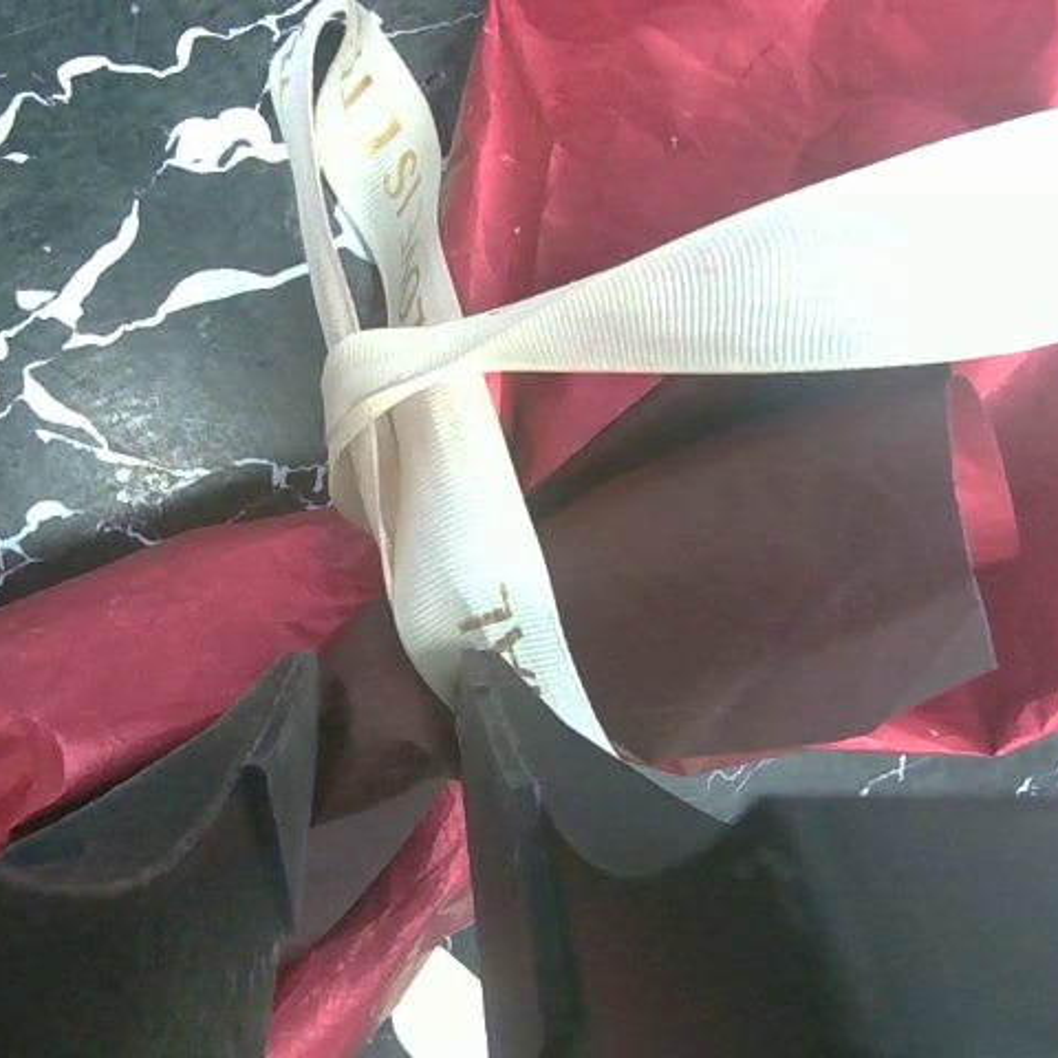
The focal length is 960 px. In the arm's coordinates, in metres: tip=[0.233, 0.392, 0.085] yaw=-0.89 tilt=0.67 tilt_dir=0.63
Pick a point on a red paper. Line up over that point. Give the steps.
Red paper: at (660, 111)
Going straight down, the gripper lands at: (348, 651)
Offset right in the picture ≈ 0.054 m
Offset up in the picture ≈ 0.085 m
Picture right, in the arm's axes = (cos(yaw), sin(yaw)) = (cos(-0.89), sin(-0.89)) = (0.629, -0.777)
Picture up, in the arm's axes = (-sin(yaw), cos(yaw)) = (0.777, 0.629)
Move = offset right · picture right + offset up · picture up = 0.054 · (0.629, -0.777) + 0.085 · (0.777, 0.629) = (0.100, 0.012) m
Goal = tip + move = (0.233, 0.392) + (0.100, 0.012) = (0.333, 0.404) m
Length of the move = √(0.100² + 0.012²) = 0.101 m
Already lined up (within 0.02 m)? 0.101 ≥ 0.02, so no
